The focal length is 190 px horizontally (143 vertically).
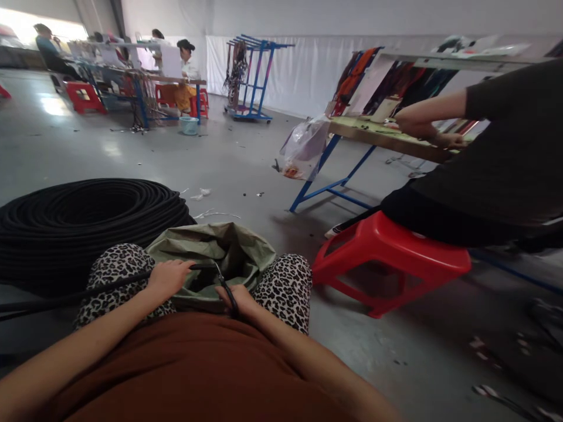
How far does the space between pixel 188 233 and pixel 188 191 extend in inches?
28.91

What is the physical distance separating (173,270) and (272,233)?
87.8cm

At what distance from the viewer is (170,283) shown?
0.339 metres

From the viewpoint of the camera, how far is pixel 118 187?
30.06 inches

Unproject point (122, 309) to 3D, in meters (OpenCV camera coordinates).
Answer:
(-0.259, 0.217, 0.261)

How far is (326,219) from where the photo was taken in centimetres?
150.4

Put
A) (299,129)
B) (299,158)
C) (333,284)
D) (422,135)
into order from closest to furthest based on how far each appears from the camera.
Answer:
(422,135) → (299,129) → (333,284) → (299,158)

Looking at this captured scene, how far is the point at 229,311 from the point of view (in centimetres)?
39.6

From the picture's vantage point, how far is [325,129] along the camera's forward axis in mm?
947

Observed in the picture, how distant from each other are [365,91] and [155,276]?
154.7 centimetres

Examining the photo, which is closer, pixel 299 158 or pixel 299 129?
pixel 299 129

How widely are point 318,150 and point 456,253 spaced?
0.786 metres

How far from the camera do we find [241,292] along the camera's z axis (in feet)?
1.370

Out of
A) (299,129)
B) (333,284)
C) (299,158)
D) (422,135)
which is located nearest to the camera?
(422,135)

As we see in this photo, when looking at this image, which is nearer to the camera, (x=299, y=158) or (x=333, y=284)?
(x=333, y=284)

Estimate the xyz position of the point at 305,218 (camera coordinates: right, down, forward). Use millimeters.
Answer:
(165, 74, 1460)

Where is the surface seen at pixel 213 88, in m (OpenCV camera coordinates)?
(-2.319, -5.633, 5.952)

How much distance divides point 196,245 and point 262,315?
462 mm

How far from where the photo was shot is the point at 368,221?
0.853 metres

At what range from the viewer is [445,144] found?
0.781m

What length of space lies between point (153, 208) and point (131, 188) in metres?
0.214

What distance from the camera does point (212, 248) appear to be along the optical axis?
30.82 inches
